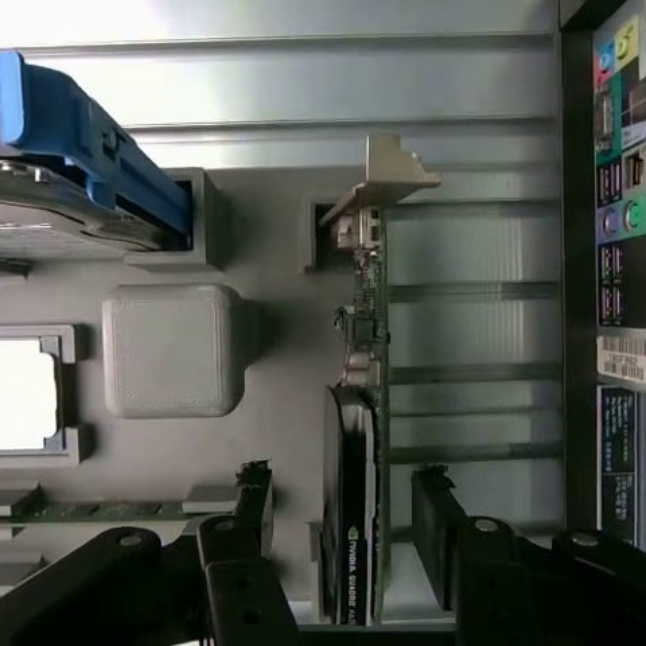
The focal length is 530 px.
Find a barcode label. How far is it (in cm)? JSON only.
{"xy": [621, 357], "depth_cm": 22.4}
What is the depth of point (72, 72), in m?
0.255
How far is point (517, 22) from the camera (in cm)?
25.0
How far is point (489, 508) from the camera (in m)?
0.260
